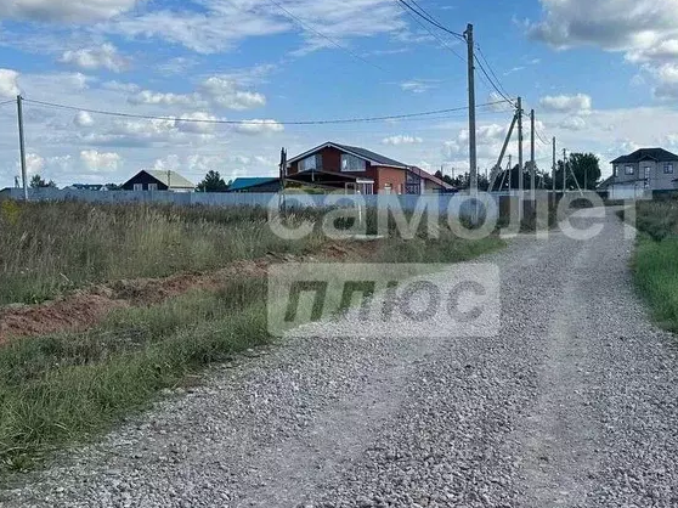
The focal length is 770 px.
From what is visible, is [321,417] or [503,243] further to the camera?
[503,243]

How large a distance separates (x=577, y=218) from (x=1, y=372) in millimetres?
41585

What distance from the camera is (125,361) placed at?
7.11 m

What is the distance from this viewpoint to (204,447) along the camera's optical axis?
209 inches

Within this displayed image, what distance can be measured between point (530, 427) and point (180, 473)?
2.43 m

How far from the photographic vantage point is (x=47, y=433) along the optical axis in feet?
17.8

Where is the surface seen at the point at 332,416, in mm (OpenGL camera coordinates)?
(-41, -1250, -5971)

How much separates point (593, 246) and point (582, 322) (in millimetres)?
14664

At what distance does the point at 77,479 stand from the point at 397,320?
5.85 metres

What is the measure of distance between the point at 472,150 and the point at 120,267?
690 inches

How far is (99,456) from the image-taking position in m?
5.16

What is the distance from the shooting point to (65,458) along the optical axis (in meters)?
5.13

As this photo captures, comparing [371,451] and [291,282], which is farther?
[291,282]

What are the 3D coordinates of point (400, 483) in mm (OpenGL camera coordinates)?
(365, -1351, -4509)

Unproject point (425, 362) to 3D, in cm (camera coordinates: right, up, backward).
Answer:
(88, -109, -766)

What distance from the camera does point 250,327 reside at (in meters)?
8.88

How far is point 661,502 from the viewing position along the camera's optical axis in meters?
3.98

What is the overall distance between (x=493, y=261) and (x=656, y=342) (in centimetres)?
1009

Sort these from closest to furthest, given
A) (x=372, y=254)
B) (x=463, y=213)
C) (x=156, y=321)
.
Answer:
(x=156, y=321) → (x=372, y=254) → (x=463, y=213)

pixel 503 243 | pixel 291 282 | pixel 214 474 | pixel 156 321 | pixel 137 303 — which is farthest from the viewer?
pixel 503 243

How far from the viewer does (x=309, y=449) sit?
5233 millimetres

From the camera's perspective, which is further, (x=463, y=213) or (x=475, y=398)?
(x=463, y=213)

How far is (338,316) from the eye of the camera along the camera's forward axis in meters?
10.5
